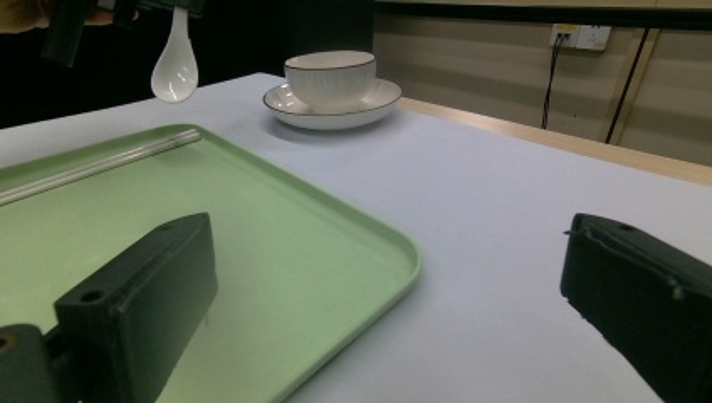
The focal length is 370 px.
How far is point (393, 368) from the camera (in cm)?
18.0
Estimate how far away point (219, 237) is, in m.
0.266
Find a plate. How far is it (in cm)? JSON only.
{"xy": [351, 116], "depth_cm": 40.8}
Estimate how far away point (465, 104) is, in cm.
165.7
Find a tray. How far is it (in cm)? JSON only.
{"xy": [319, 266], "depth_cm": 23.7}
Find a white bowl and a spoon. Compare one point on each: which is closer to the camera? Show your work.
White bowl: pixel (329, 76), depth ≈ 41.0 cm
Spoon: pixel (173, 79), depth ≈ 35.3 cm
Compare the depths: 35.3 < 41.0
Answer: spoon
